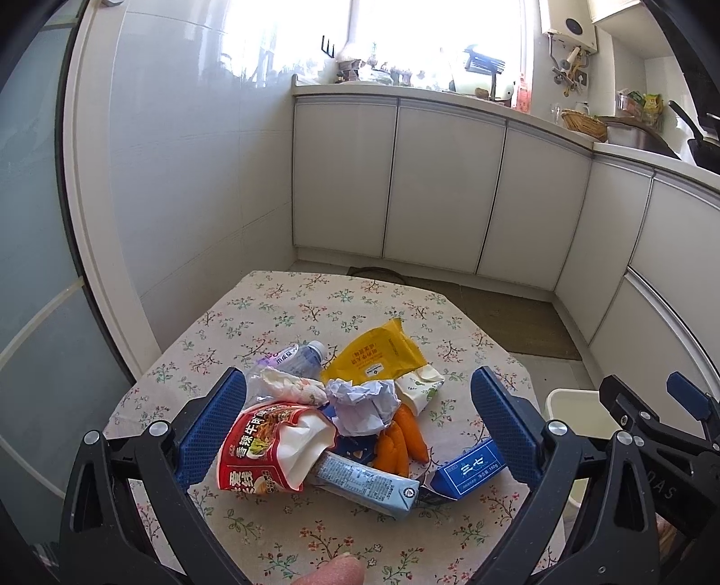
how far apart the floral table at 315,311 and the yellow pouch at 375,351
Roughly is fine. 18 cm.
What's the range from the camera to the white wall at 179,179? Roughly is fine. 49 cm.
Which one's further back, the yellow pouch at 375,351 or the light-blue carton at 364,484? The yellow pouch.
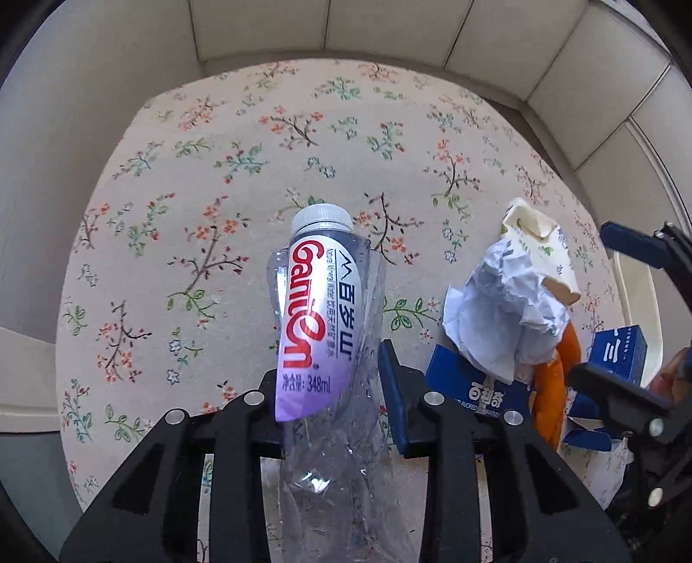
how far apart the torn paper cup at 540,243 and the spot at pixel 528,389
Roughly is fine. 12 cm.
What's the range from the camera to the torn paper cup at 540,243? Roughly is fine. 17 cm.
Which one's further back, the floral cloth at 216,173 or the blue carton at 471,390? The floral cloth.
